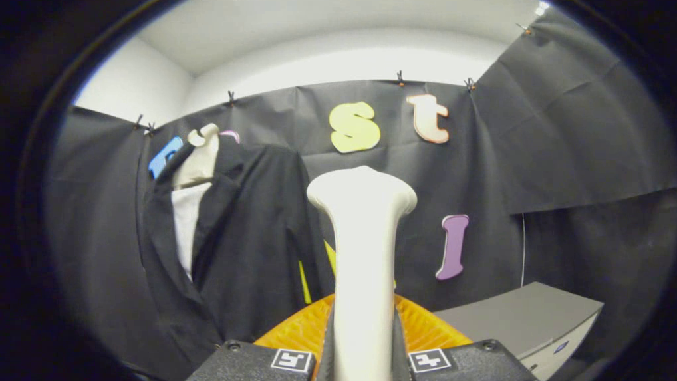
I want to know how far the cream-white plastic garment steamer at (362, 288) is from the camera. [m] around 0.105 m
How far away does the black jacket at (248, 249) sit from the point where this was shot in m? around 0.287 m
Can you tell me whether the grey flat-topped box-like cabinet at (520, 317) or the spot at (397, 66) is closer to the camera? the grey flat-topped box-like cabinet at (520, 317)
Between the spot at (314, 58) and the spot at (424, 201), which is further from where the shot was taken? the spot at (314, 58)
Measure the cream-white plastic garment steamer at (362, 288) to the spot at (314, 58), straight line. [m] around 1.385 m
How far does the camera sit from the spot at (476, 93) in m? around 0.769 m
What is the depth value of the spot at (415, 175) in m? around 0.767 m
